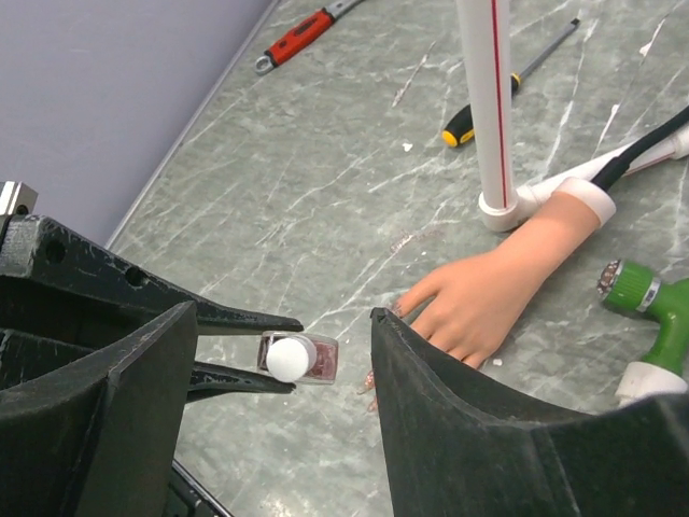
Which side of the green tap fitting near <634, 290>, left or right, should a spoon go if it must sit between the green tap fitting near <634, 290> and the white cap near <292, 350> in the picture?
left

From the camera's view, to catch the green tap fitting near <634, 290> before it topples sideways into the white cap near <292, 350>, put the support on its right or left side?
left

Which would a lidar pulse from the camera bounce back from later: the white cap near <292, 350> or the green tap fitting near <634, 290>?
the green tap fitting

